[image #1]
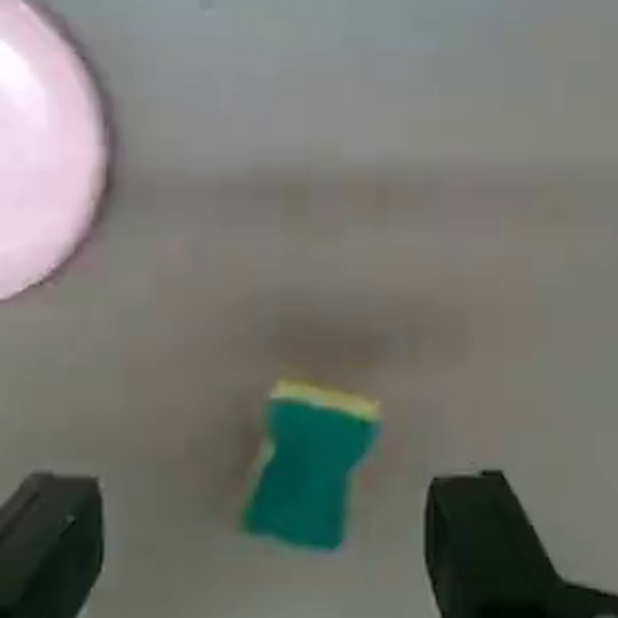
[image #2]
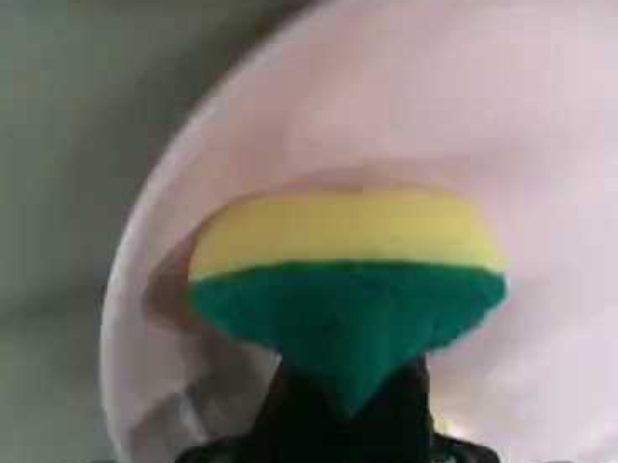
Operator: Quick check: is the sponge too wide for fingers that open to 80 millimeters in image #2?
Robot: no
